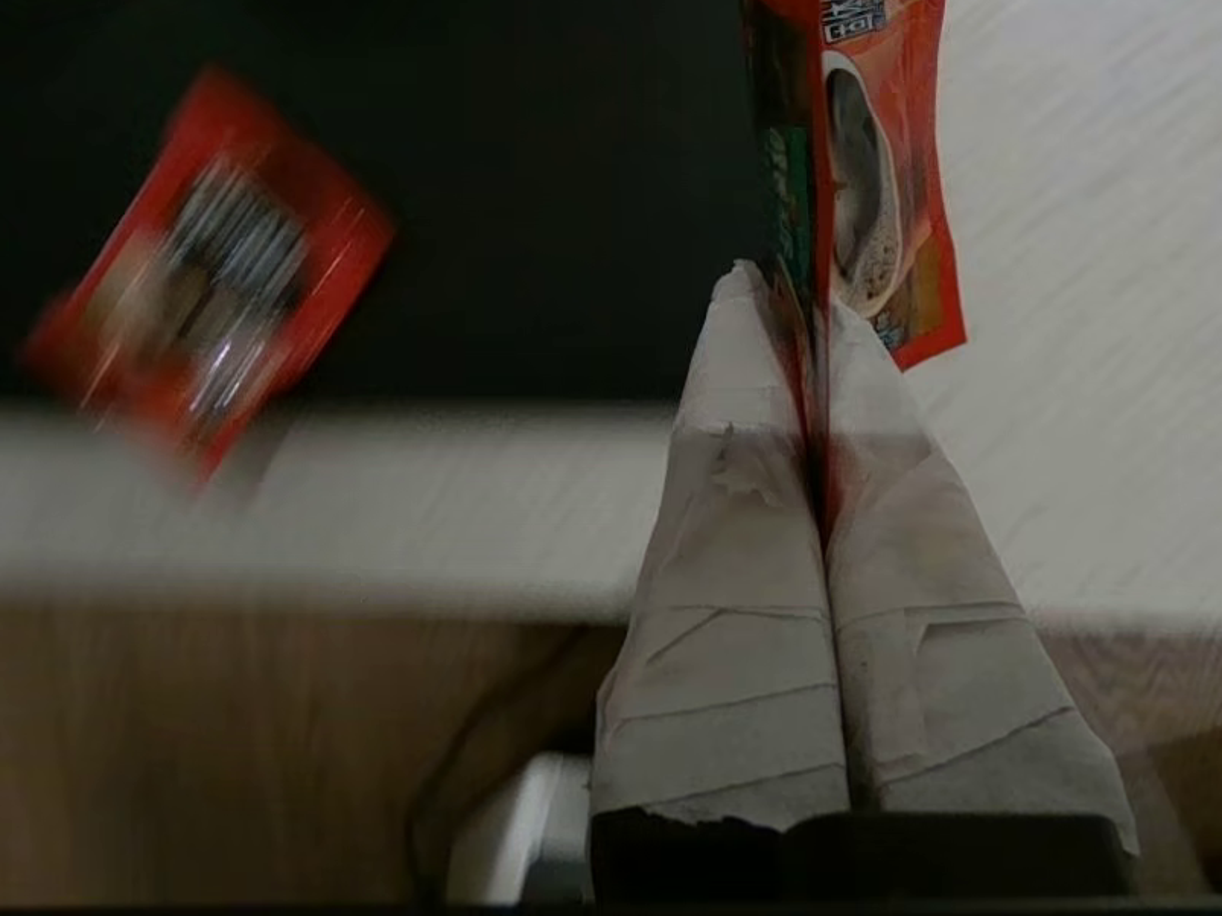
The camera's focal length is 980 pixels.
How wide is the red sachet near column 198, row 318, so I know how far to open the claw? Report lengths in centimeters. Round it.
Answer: 6
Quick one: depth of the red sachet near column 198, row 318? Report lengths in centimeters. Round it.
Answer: 24
